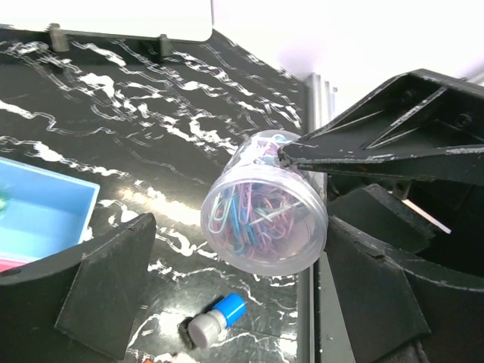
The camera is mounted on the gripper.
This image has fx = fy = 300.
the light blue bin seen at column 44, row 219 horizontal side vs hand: left
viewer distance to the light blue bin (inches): 11.3
